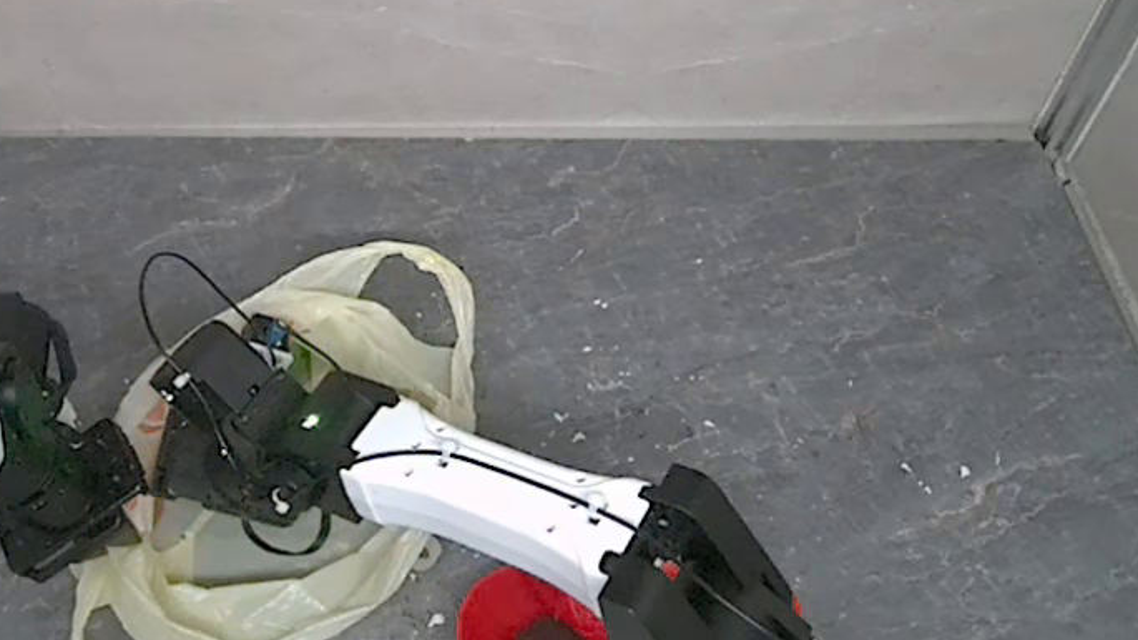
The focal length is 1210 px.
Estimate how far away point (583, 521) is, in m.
0.635
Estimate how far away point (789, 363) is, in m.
1.062
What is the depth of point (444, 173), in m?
1.206
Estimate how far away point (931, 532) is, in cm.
96.0
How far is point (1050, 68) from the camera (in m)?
1.213
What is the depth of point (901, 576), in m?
0.937
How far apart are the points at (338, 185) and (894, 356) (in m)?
0.537
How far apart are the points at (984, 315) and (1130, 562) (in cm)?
24.5
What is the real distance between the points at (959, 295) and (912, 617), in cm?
32.8
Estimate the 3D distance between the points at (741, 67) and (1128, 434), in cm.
47.3
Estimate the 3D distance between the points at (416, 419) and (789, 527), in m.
0.398
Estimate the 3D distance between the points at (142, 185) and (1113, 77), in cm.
95.6
